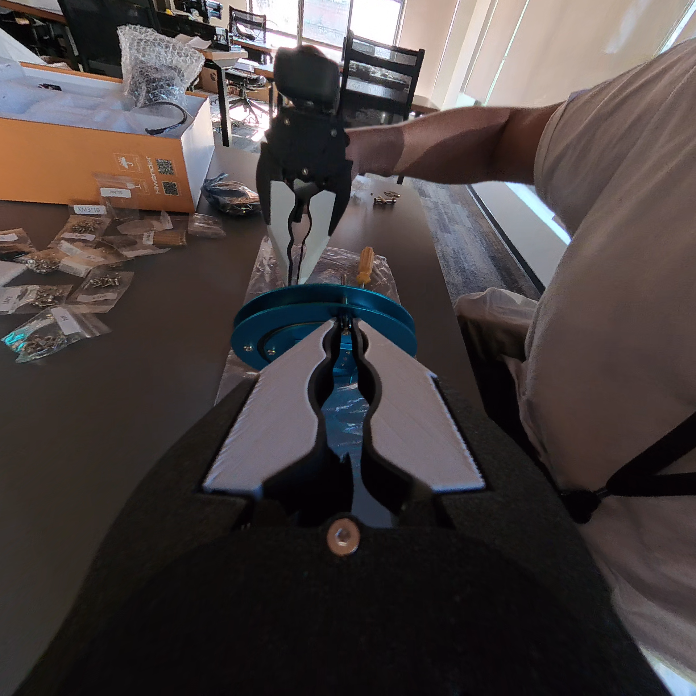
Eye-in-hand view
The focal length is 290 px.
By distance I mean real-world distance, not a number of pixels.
A straight line from the spot at pixel (117, 412) to the spot at pixel (474, 260) would be 233.9 cm long.
Between the spot at pixel (590, 66) and the spot at pixel (80, 648), the greater distance from the camera belongs to the spot at pixel (590, 66).
In this photo, of the spot at pixel (527, 259) and the spot at pixel (15, 153), the more distant one is the spot at pixel (527, 259).
From the viewpoint of this photo, the spot at pixel (117, 412) is 20.3 cm away.
